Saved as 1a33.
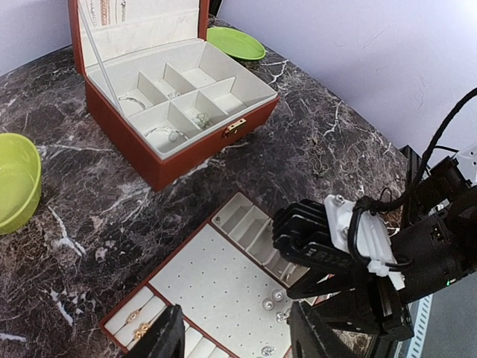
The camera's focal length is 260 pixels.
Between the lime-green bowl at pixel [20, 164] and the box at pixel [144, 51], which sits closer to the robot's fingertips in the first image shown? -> The lime-green bowl
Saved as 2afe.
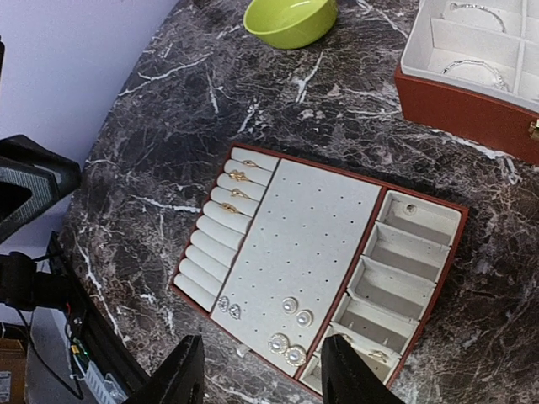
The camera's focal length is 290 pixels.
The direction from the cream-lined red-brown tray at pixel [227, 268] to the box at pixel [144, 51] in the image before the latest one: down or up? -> Up
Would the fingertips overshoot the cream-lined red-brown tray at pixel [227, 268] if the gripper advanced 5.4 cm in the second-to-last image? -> Nope
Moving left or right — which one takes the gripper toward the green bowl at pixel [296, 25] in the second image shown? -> Right
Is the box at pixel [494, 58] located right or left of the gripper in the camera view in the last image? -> Right
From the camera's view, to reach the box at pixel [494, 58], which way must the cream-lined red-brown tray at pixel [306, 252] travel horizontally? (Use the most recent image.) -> Right
